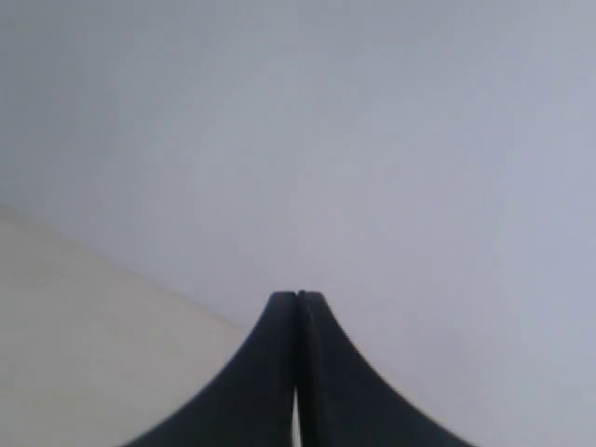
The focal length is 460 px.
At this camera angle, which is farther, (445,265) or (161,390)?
(445,265)

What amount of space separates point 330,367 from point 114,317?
547 millimetres

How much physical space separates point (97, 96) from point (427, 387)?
63.7cm

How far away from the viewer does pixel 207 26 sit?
1.905 ft

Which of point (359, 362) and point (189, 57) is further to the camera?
point (189, 57)

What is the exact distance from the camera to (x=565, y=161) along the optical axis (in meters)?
0.61

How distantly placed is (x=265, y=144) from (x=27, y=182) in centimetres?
33.4

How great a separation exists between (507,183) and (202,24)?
45.2 centimetres

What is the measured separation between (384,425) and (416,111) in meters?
0.57

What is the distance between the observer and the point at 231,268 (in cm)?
66.7

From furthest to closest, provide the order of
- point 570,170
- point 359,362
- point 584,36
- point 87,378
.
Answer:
1. point 570,170
2. point 584,36
3. point 87,378
4. point 359,362

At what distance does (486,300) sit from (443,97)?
0.30 m

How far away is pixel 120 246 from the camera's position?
66.1 cm

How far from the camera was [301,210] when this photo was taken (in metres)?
0.64

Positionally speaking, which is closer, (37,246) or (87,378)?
(87,378)

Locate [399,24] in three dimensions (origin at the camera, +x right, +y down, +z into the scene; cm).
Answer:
(12.7, -22.0, 56.9)

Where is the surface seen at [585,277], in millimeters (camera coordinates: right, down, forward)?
(410, 105, 658)

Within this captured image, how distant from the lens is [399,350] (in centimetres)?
69.7

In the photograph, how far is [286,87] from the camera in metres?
0.60

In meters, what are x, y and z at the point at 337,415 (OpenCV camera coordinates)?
(0.006, 0.030, 0.066)

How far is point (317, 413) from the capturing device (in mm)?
67

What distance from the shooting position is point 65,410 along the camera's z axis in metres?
0.40

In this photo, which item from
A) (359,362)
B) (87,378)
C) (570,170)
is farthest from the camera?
(570,170)
